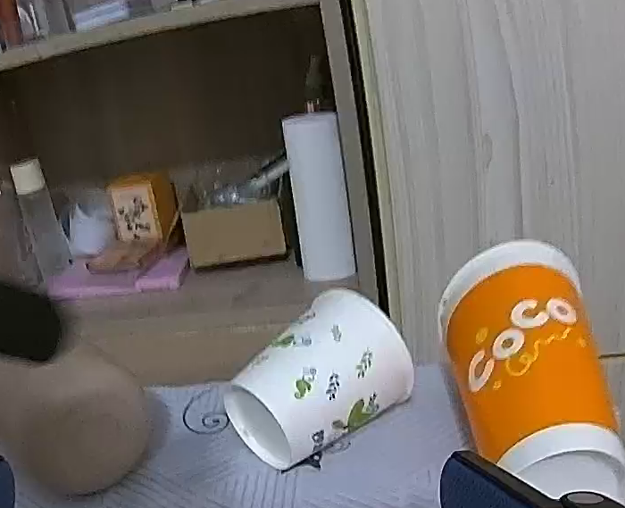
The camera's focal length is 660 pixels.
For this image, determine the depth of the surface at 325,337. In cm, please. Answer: 33.0 centimeters
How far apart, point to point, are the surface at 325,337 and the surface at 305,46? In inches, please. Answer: 23.8 inches
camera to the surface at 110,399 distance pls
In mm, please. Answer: 306 millimeters
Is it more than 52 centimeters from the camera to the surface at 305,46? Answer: yes
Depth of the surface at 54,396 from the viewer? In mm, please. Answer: 294 millimeters
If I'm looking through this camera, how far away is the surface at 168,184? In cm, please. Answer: 89.3 centimeters
